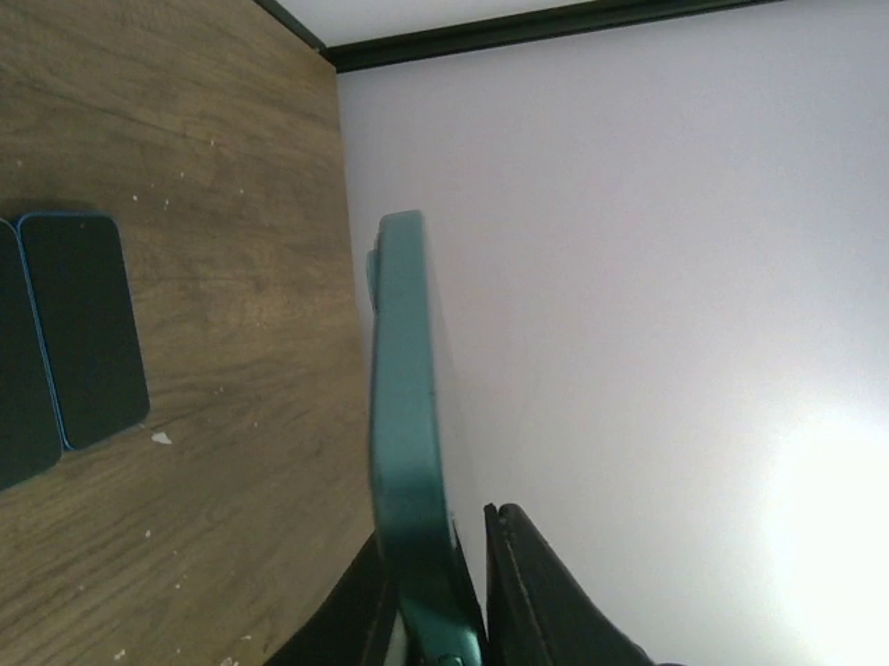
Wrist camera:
(1) What depth would a depth sensor at the camera report for the phone seen at 72,250? Measure in cm. Use a full sentence.
Solution: The range from the camera to the phone seen at 72,250 is 33.8 cm.
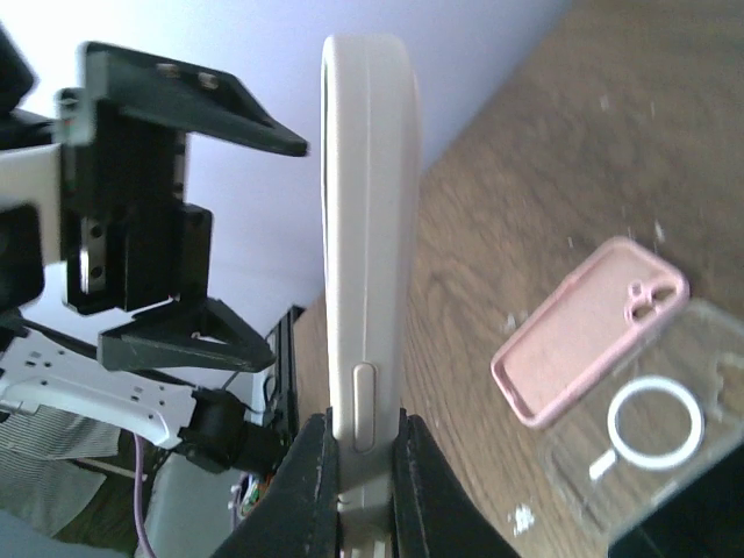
(2) What depth would a depth sensor at the camera report for the pink case? Measure in cm. Use a full sentence.
Solution: The range from the camera to the pink case is 33.8 cm.
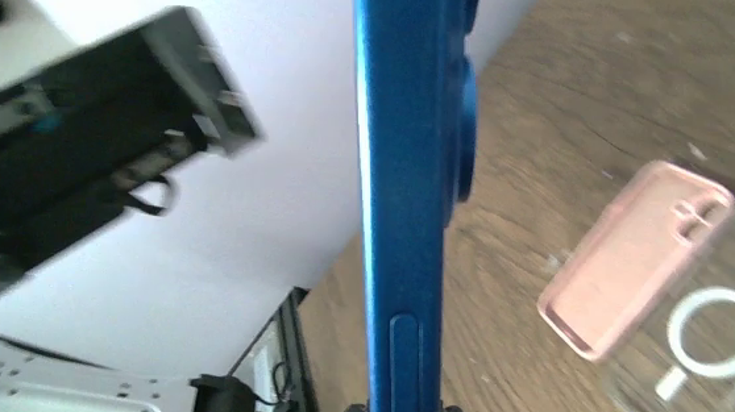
(3) What depth would a depth sensor at the camera report for the phone seen at 671,209? Measure in cm. Use a full sentence.
Solution: The range from the camera to the phone seen at 671,209 is 37.8 cm.
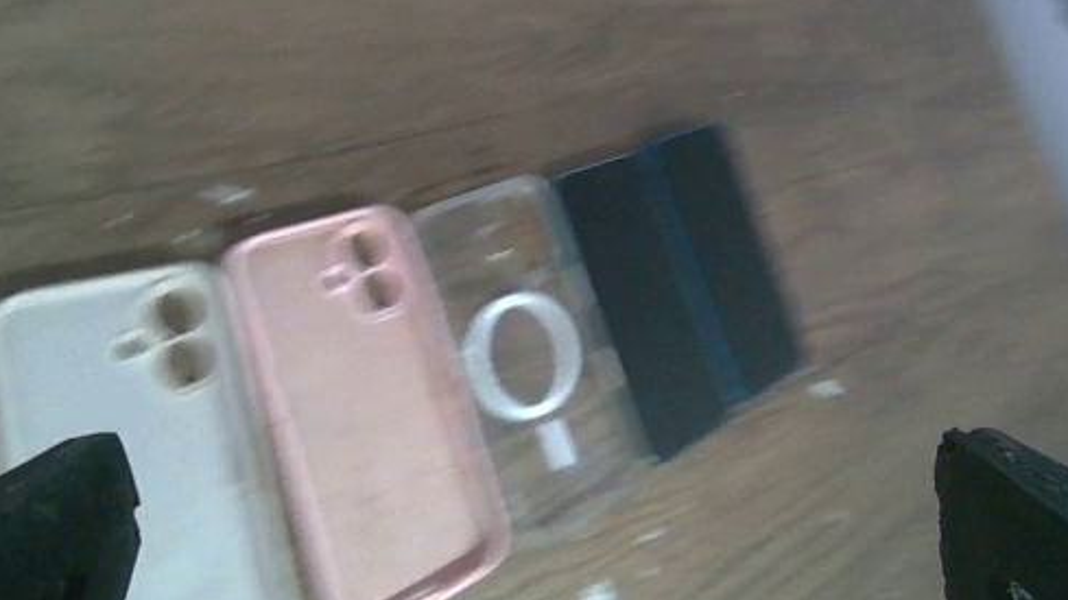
(4) What depth would a depth sensor at the camera report for the case seen at 544,374? Measure in cm. Use a full sentence.
Solution: The range from the camera to the case seen at 544,374 is 40.0 cm.
